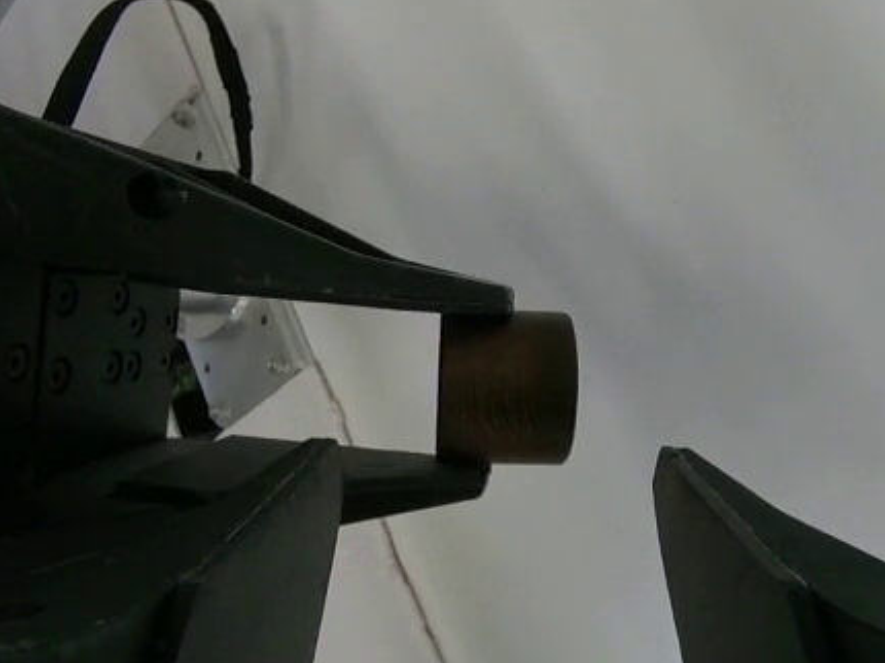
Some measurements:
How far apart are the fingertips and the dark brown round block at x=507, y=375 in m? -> 0.028 m
